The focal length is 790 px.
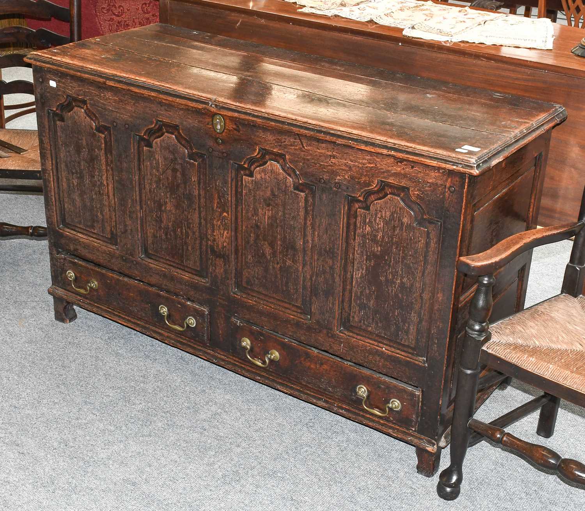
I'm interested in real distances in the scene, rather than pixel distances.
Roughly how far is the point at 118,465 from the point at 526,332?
3.90 ft

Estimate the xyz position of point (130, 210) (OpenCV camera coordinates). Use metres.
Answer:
(-0.52, -0.14, 2.54)

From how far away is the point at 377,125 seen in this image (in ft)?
6.61

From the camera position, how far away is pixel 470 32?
255 cm

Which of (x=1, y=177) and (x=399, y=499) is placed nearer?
(x=399, y=499)

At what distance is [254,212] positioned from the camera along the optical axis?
226cm

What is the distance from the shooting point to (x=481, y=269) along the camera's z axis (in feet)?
6.09

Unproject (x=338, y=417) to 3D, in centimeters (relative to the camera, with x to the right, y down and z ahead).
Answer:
(14, 51, 250)

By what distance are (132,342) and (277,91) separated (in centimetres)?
111

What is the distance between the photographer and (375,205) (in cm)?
203

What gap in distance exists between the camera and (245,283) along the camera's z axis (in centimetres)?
238

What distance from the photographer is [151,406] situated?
2.51 m

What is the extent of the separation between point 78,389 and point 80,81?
3.22ft

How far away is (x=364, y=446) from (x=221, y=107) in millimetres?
1078

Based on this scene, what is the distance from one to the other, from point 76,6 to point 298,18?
0.92 meters

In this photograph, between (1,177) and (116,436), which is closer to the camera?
(116,436)

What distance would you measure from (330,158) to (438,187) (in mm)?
307

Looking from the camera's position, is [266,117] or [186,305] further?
[186,305]

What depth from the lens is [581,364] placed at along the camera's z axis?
1883 millimetres

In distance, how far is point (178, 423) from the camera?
96.0 inches

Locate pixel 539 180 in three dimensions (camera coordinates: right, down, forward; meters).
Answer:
(0.71, -0.22, 2.28)
